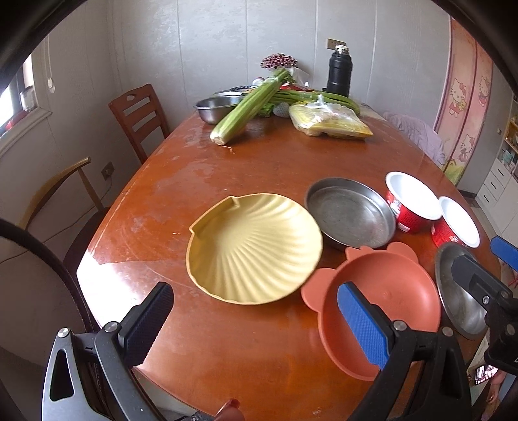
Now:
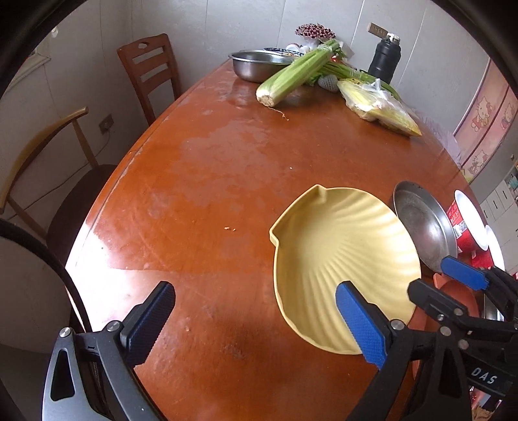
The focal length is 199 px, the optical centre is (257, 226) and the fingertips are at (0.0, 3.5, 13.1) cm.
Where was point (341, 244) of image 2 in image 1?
[250, 234]
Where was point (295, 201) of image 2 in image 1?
[210, 210]
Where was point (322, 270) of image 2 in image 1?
[232, 253]
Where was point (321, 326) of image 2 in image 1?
[223, 287]
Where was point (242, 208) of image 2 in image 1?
[185, 220]
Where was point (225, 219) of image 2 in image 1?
[174, 228]
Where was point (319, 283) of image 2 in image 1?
[228, 262]
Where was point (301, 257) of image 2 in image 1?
[218, 245]
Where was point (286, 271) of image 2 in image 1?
[202, 255]
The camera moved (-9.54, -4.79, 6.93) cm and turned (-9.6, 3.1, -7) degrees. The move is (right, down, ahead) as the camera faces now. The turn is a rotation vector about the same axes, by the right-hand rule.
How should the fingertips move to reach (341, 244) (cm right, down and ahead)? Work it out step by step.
Match in image 1: (250, 234)
Lens distortion: small
Corrected for the turn = (250, 234) rotated by (9.6, -3.1, 7) degrees = (240, 199)
Shift in x = 240 - 341 = -101 px
Pixels from centre = 240 - 257 = -17 px
Depth = (focal length × move right - pixels from centre × move ahead) / shift = (199 × (-9.54) - (-17) × 6.93) / (-101) = (-1898.46 - (-117.81)) / (-101) = -1780.65 / (-101) = 17.6 cm
Right of the camera ≈ 8.0 cm
Down from the camera ≈ 1.7 cm
From the fingertips = (right, down, depth) - fingertips = (8.0, 1.7, 17.6) - (0.0, 3.5, 13.1) = (8.0, -1.8, 4.5) cm
Is that point where the fingertips would close? no
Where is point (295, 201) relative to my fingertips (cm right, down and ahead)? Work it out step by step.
Match in image 1: (210, 210)
Lens distortion: small
Corrected for the turn = (210, 210) rotated by (9.6, -3.1, 7) degrees = (201, 169)
Shift in x = 201 - 295 = -94 px
Pixels from centre = 201 - 257 = -56 px
Depth = (focal length × move right - pixels from centre × move ahead) / shift = (199 × (-9.54) - (-56) × 6.93) / (-94) = (-1898.46 - (-388.08)) / (-94) = -1510.38 / (-94) = 16.1 cm
Right of the camera = (x - centre x) × depth / focal length = (295 - 257) × 16.1 / 199 = 3.1 cm
Down from the camera = (y - centre y) × depth / focal length = (201 - 226) × 16.1 / 199 = -2.0 cm
From the fingertips = (right, down, depth) - fingertips = (3.1, -2.0, 16.1) - (0.0, 3.5, 13.1) = (3.1, -5.5, 3.0) cm
Is that point where the fingertips would close? no
